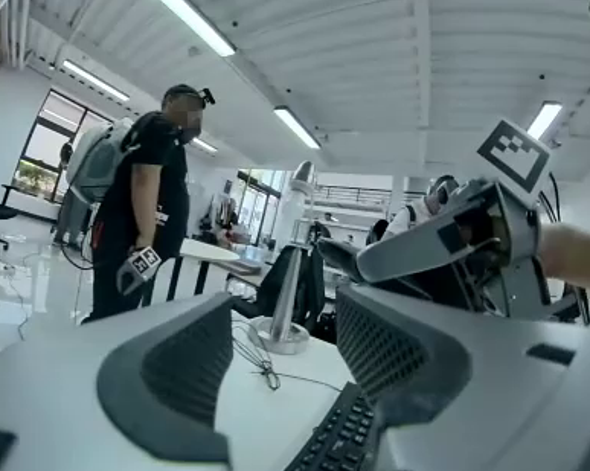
What's the camera's distance to the spot at pixel (375, 195)? Use a full sentence.
Answer: The spot at pixel (375, 195) has a depth from the camera of 4.57 m.
The spot at pixel (456, 104): less than 3.8 m from camera?
Answer: Yes
what is distance of the spot at pixel (270, 110) to the camera
Use a full sentence.
Answer: The distance from the camera to the spot at pixel (270, 110) is 3.28 m.
which of the spot at pixel (109, 253) and the spot at pixel (331, 102) does the camera see from farther away
Use a full sentence.
Answer: Seen from the camera, of the spot at pixel (109, 253) and the spot at pixel (331, 102) the further one is the spot at pixel (331, 102).
Which sits in front relative to the camera, the spot at pixel (125, 90) or the spot at pixel (427, 60)? Use a full sentence.
Answer: The nearer to the camera, of the spot at pixel (125, 90) and the spot at pixel (427, 60), is the spot at pixel (427, 60).
Any idea how far the spot at pixel (109, 253) is from the spot at pixel (456, 104)? Use a full sentence.
Answer: The direct distance between the spot at pixel (109, 253) and the spot at pixel (456, 104) works out to 3.54 m.
